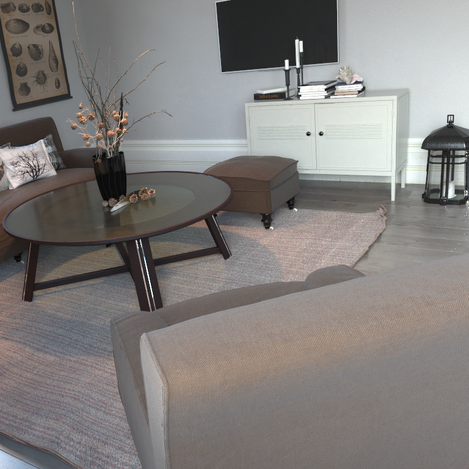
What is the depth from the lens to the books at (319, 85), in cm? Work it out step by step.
Edges: (300, 86), (335, 84)
True size parallel to the image plane ≈ 27.0 cm
Size in the image = √((335 - 300)² + (86 - 84)²) = 35 px
Focal length ≈ 540 px
Distance = focal length · true size / size in the image = 540 · 27.0 / 35 = 416.6 cm
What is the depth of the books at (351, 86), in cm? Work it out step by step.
Edges: (334, 87), (364, 85)
True size parallel to the image plane ≈ 21.6 cm
Size in the image = √((364 - 334)² + (87 - 85)²) = 30 px
Distance = focal length · true size / size in the image = 540 · 21.6 / 30 = 388.8 cm
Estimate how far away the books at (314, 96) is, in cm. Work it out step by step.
Edges: (299, 96), (330, 95)
True size parallel to the image plane ≈ 23.6 cm
Size in the image = √((330 - 299)² + (96 - 95)²) = 31 px
Distance = focal length · true size / size in the image = 540 · 23.6 / 31 = 411.1 cm
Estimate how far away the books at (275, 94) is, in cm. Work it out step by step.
Edges: (253, 95), (296, 92)
True size parallel to the image plane ≈ 35.5 cm
Size in the image = √((296 - 253)² + (95 - 92)²) = 43 px
Distance = focal length · true size / size in the image = 540 · 35.5 / 43 = 445.8 cm
